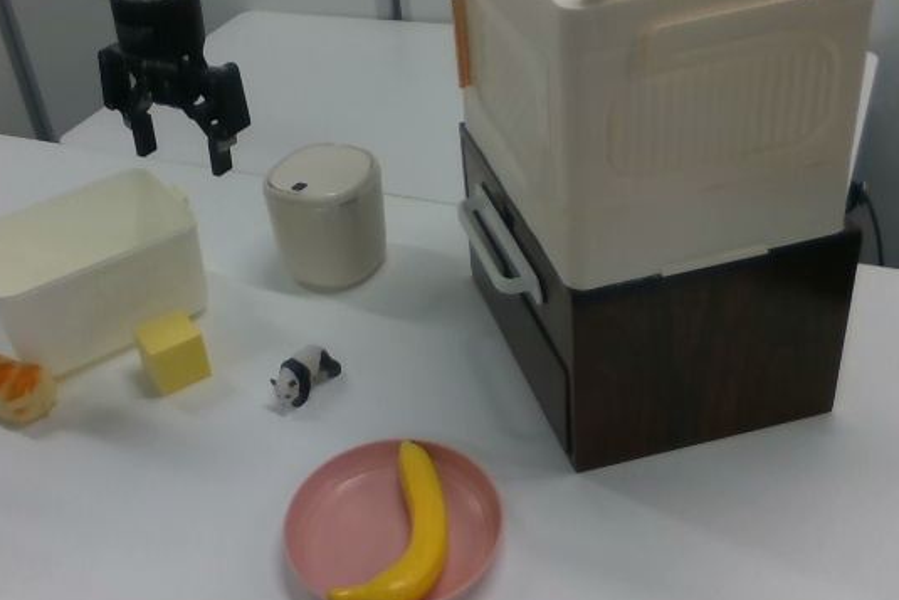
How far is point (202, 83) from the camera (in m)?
0.895
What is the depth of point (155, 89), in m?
0.907
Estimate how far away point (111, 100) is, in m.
0.944
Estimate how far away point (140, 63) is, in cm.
90.1
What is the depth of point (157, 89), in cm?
90.6
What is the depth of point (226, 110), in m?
0.872
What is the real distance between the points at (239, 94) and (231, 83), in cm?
1.5
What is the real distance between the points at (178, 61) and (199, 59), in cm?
1.7
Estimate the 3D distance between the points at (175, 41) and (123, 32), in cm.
4.5
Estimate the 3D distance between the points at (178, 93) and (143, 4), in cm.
8.0
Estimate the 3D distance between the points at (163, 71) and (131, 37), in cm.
4.7
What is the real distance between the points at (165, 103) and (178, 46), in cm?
6.8
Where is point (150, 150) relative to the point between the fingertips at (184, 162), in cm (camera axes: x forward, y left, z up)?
2.1, 3.6, 1.3
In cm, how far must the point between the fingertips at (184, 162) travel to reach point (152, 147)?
4.4
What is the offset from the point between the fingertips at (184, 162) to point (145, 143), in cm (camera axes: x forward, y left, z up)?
1.3, 3.9, 1.9
